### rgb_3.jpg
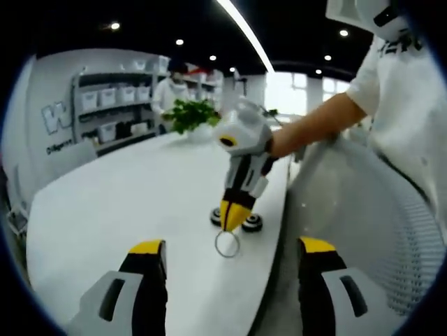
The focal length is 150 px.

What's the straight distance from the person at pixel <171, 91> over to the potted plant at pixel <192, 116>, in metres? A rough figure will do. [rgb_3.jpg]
0.9 m.
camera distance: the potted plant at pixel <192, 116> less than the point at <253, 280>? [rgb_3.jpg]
No.
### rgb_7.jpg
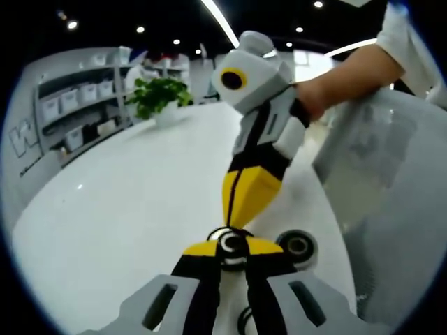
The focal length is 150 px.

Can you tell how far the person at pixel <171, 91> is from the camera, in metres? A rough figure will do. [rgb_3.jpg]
1.4 m.
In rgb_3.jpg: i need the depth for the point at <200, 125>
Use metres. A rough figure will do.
0.9 m.
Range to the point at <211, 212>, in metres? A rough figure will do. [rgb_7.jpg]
0.2 m.
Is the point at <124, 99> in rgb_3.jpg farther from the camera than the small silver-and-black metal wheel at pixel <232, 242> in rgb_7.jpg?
Yes.
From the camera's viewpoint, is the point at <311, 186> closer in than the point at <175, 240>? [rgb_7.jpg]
No.
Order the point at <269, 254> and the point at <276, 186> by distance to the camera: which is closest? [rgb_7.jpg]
The point at <269, 254>.
